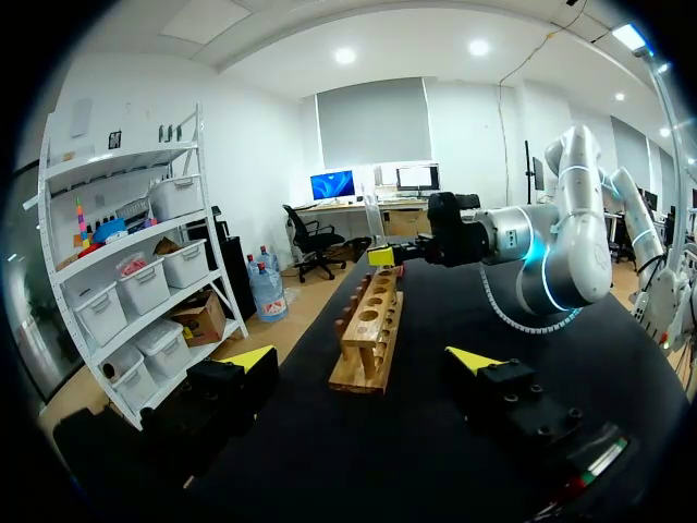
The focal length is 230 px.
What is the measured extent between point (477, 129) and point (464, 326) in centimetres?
287.6

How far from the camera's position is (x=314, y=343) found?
1.119 feet

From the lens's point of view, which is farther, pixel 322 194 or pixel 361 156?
pixel 322 194

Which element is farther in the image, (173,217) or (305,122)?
(305,122)

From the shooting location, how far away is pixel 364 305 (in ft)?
0.910

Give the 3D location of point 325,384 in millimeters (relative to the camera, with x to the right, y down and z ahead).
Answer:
(-43, 148, 260)

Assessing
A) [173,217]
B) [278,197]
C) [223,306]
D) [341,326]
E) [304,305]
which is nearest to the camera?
[341,326]

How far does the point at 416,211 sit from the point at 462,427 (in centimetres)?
186.6

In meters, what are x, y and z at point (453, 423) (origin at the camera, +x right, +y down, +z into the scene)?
(0.097, 0.161, 0.181)

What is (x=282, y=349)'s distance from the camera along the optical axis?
1447 millimetres

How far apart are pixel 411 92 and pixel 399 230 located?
6.340ft

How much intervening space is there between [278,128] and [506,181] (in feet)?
9.803

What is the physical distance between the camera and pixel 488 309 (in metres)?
0.364

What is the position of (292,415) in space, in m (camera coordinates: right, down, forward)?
(-0.075, 0.168, 0.211)

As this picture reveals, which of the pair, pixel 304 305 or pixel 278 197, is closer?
pixel 304 305

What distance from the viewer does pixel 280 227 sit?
9.138 feet

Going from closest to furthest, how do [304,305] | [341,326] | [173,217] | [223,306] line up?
[341,326] → [173,217] → [223,306] → [304,305]

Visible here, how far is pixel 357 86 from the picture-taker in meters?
2.385

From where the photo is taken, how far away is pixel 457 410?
0.638ft

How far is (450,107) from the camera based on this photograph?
217.9 cm

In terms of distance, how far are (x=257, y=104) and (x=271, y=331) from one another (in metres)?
2.511

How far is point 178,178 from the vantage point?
3.051ft

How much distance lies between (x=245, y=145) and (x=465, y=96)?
105.59 inches
